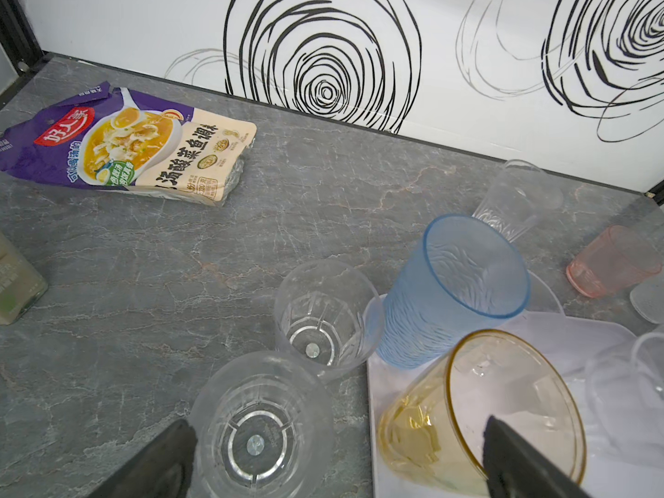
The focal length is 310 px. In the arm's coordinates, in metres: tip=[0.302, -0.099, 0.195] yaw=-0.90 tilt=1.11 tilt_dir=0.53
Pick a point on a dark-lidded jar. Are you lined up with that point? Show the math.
Dark-lidded jar: pixel (8, 281)
Where the gripper would land, going straight down: (274, 468)
Error right in the image ≈ -0.214 m
Error up in the image ≈ 0.106 m
Image right, in the arm's axes = (cos(yaw), sin(yaw)) = (cos(-0.90), sin(-0.90)) = (0.622, -0.783)
Image up, in the arm's axes = (-sin(yaw), cos(yaw)) = (0.783, 0.622)
Move = error right × image right + error up × image up = -0.214 × (0.622, -0.783) + 0.106 × (0.783, 0.622) = (-0.050, 0.233) m
New position = tip + move = (0.302, -0.099) + (-0.050, 0.233) = (0.252, 0.134) m
Distance to move = √((-0.050)² + 0.233²) = 0.238 m
Lined up (within 0.02 m)? 0.238 ≥ 0.02, so no
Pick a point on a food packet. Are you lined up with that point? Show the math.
Food packet: pixel (116, 139)
Where the gripper would land, going straight down: (274, 468)
Error right in the image ≈ -0.216 m
Error up in the image ≈ 0.293 m
Image right, in the arm's axes = (cos(yaw), sin(yaw)) = (cos(-0.90), sin(-0.90)) = (0.622, -0.783)
Image up, in the arm's axes = (-sin(yaw), cos(yaw)) = (0.783, 0.622)
Move = error right × image right + error up × image up = -0.216 × (0.622, -0.783) + 0.293 × (0.783, 0.622) = (0.095, 0.351) m
New position = tip + move = (0.302, -0.099) + (0.095, 0.351) = (0.397, 0.252) m
Distance to move = √(0.095² + 0.351²) = 0.364 m
Lined up (within 0.02 m)? 0.364 ≥ 0.02, so no
